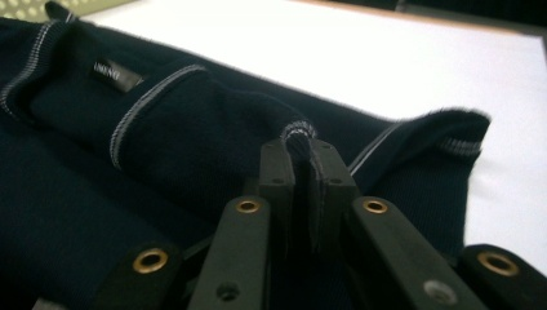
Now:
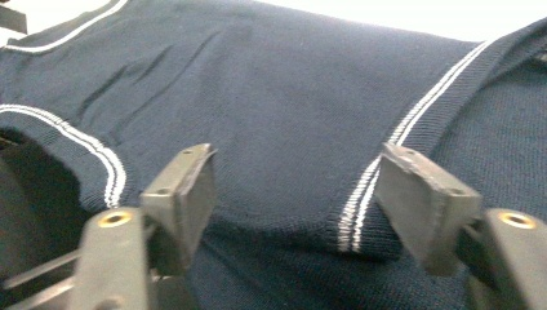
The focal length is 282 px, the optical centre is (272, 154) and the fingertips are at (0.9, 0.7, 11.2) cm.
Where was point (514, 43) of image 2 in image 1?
[413, 130]
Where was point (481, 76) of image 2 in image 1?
[392, 153]
